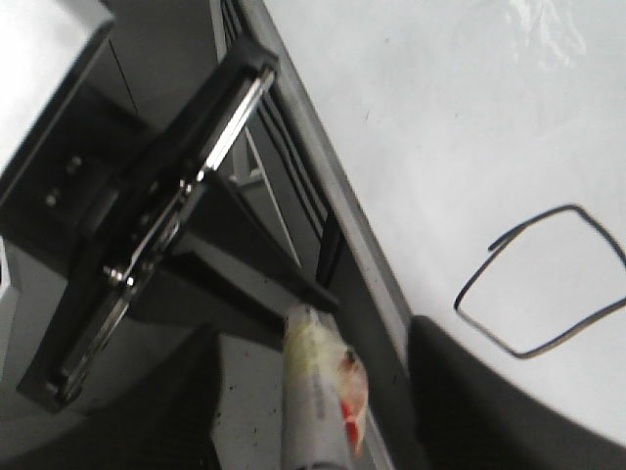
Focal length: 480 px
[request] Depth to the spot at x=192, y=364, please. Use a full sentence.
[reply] The camera sees the spot at x=192, y=364 at a depth of 4 in.
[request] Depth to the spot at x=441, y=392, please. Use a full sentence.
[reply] The camera sees the spot at x=441, y=392 at a depth of 4 in.
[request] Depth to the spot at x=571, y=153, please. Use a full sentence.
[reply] The camera sees the spot at x=571, y=153 at a depth of 9 in.
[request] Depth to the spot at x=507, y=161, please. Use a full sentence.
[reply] The camera sees the spot at x=507, y=161 at a depth of 10 in.
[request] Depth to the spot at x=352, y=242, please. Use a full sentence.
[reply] The camera sees the spot at x=352, y=242 at a depth of 12 in.
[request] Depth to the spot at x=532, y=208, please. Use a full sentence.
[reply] The camera sees the spot at x=532, y=208 at a depth of 9 in.
